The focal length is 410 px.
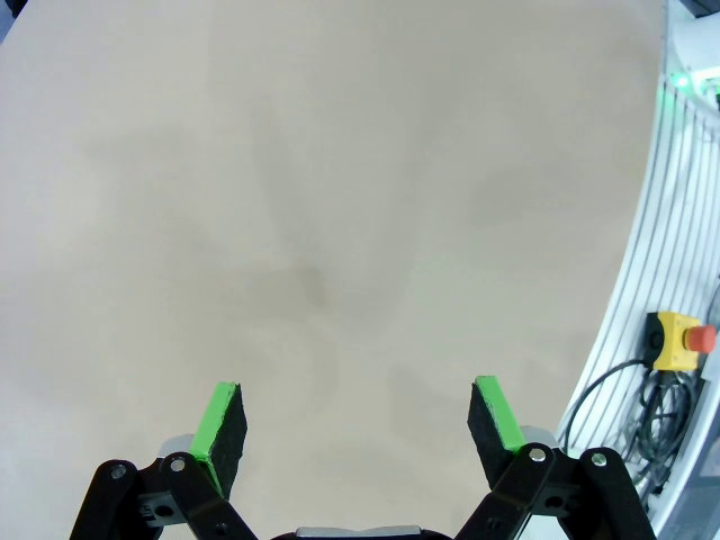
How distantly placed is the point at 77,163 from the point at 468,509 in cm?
41.7

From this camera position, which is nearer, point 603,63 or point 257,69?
point 257,69

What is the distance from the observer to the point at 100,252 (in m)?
0.248

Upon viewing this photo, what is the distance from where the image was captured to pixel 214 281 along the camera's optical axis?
263mm

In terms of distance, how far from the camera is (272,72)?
0.851 ft

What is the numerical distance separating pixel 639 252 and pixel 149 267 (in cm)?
57.6

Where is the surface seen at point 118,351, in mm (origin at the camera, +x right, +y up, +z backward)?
(-172, -54, -254)

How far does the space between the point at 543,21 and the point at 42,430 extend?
55.4 cm

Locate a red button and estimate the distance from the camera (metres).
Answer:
[703,339], 0.389 metres

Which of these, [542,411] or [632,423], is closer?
[542,411]

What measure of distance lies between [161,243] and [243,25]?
170mm

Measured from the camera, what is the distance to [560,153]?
0.972 feet

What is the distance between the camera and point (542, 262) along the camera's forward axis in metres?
0.298

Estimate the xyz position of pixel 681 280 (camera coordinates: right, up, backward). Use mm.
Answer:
(499, -7, -494)

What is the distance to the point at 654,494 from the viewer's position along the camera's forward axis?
0.495 metres

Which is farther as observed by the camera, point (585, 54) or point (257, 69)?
point (585, 54)

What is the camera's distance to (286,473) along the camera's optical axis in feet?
0.912

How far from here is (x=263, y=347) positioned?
0.270 metres
